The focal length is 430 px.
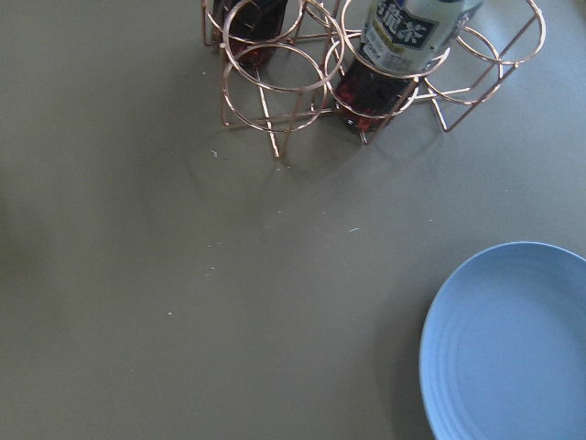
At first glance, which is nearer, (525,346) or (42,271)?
(42,271)

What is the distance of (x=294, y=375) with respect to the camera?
345 millimetres

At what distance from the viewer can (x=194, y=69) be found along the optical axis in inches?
16.18

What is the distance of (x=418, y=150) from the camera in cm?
42.5

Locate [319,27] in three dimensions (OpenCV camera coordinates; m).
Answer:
(0.027, -0.205, 0.448)

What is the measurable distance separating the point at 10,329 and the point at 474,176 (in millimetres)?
430

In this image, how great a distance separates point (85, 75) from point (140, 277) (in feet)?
0.65

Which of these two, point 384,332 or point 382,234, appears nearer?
point 384,332

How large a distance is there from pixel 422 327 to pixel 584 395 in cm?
16.0

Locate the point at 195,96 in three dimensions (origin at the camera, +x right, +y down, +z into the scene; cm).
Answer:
(-9.3, -11.9, 40.3)

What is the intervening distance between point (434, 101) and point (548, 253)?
185mm

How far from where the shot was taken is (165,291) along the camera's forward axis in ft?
1.14

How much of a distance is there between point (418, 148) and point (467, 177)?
0.184 feet

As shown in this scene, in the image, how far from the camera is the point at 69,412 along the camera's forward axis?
0.31 m

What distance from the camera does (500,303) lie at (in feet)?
1.29

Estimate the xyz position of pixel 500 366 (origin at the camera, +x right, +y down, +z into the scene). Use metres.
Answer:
(0.183, 0.127, 0.375)

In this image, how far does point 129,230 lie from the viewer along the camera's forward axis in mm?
358

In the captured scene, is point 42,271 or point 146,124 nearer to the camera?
point 42,271

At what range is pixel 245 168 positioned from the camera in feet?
1.28

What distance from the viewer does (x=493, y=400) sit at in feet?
1.20

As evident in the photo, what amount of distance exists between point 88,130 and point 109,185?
2.21 inches
